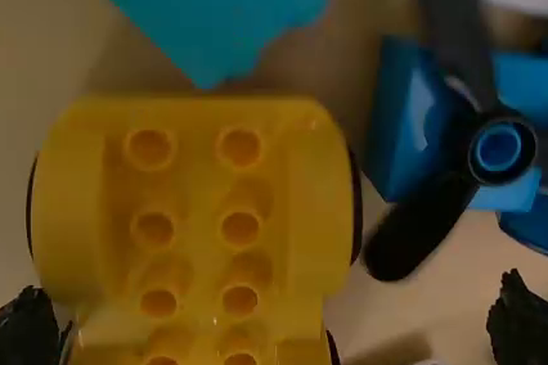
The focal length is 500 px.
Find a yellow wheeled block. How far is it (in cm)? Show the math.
Pixel: (229, 260)
Edges: (36, 266), (349, 266)
Apparent size = 349 - 36 = 313 px
Actual size ≈ 5.3 cm
Depth = focal length × actual size / apparent size = 500 × 5.3 / 313 = 8.5 cm
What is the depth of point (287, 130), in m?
0.09
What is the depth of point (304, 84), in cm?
11.6
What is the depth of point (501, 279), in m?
0.14
